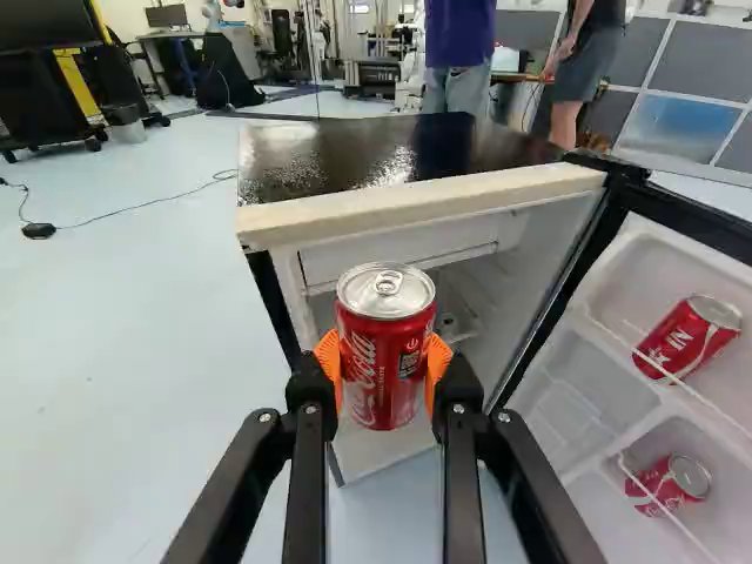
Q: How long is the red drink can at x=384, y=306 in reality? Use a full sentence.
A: Judging from the image, the red drink can at x=384, y=306 is about 11.5 cm long.
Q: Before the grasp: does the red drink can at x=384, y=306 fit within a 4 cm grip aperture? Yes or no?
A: no
